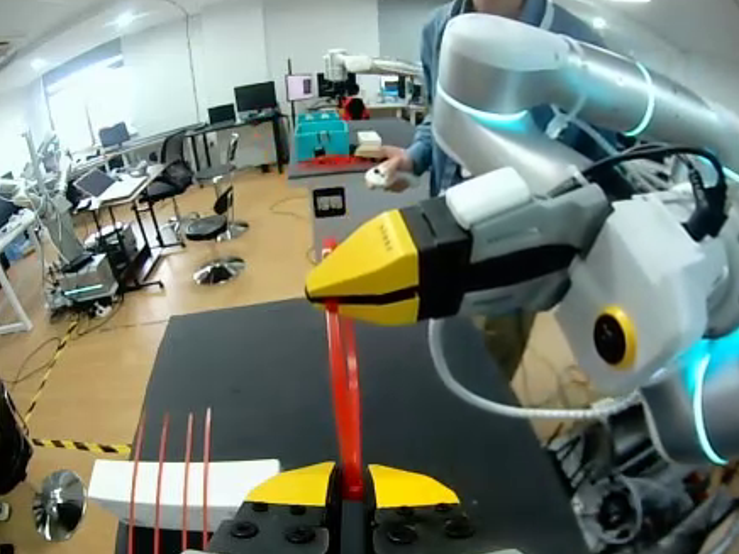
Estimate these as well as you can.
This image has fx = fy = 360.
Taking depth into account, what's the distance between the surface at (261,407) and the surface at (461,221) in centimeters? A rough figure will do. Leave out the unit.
55
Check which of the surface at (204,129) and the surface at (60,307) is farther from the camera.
surface at (204,129)
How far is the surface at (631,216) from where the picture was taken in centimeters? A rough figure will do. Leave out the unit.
11
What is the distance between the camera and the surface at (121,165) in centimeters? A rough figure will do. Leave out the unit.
410
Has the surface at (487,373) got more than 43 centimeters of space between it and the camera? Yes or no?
yes
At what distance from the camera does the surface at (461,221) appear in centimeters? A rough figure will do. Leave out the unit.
13
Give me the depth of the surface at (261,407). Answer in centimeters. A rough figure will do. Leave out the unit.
57
